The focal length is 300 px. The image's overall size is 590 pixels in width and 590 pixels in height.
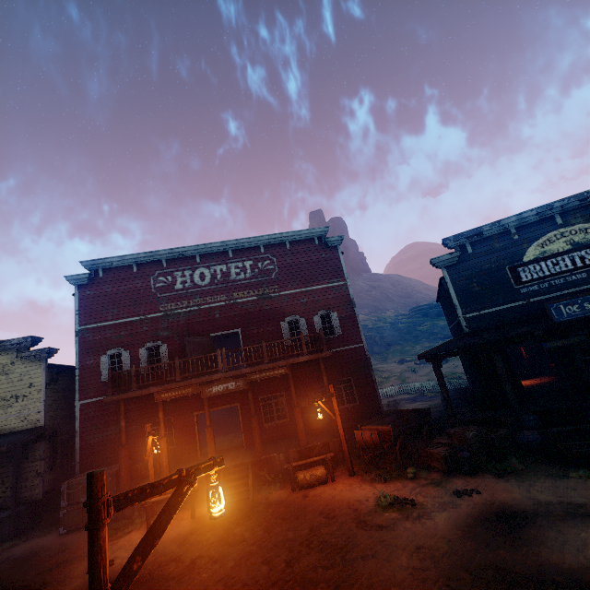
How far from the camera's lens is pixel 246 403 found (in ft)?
53.0

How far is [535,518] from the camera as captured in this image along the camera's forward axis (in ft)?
21.1

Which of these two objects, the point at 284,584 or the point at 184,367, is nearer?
the point at 284,584

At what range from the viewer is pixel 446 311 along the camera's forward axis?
19.4 metres

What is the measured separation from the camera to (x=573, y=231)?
504 inches

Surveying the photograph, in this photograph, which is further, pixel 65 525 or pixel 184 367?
pixel 184 367

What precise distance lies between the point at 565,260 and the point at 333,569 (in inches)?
577

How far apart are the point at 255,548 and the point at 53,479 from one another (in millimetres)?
13670

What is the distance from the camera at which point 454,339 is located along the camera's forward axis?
13.3m

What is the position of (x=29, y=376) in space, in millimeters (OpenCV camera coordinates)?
(-13891, 4276, 15461)

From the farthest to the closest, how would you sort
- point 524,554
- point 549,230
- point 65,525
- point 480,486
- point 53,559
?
point 549,230, point 65,525, point 53,559, point 480,486, point 524,554

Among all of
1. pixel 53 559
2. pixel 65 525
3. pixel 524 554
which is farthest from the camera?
pixel 65 525

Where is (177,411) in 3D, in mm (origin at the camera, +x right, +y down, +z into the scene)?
(-6263, 6214, 15719)

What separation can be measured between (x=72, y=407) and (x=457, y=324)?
2224 cm

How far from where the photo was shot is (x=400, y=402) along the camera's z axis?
80.8 feet

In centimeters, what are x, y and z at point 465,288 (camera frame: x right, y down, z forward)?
(817, -33, 1416)

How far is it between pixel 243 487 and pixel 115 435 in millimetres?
8014

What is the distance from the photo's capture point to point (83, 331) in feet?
54.0

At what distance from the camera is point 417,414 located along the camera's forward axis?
11.7 m

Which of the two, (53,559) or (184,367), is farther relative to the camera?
(184,367)

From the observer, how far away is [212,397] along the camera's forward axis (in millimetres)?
16062

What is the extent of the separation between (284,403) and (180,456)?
5.91 m

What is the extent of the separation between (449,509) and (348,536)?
8.81ft
